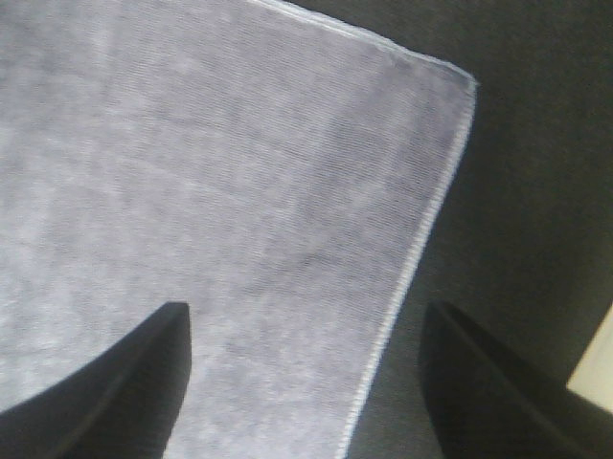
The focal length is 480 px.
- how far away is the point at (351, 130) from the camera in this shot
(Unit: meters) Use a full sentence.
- The photo places the point at (351, 130) at a depth of 0.250 metres.
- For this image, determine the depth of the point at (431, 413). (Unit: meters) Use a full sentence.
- From the lens, the point at (431, 413) is about 0.113 metres away.
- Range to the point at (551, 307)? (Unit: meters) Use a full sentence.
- The distance between the lens and the point at (551, 307) is 0.264 metres.
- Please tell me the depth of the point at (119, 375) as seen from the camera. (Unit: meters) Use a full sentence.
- The range from the camera to the point at (119, 375) is 0.082 metres.
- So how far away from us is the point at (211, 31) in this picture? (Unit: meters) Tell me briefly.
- The point at (211, 31) sits 0.241 metres from the camera.
